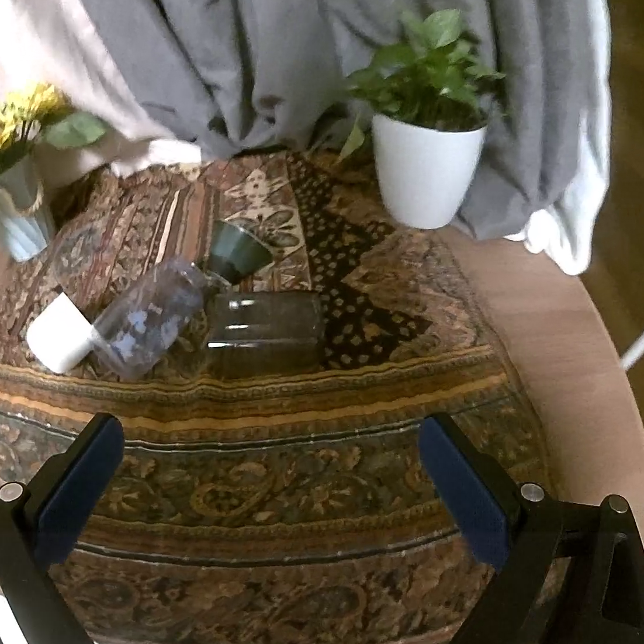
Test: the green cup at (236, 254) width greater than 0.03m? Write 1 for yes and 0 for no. 1
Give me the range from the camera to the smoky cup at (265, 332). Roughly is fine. 0.30m
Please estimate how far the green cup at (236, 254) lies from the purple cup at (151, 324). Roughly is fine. 0.12m
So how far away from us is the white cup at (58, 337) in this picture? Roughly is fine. 0.32m
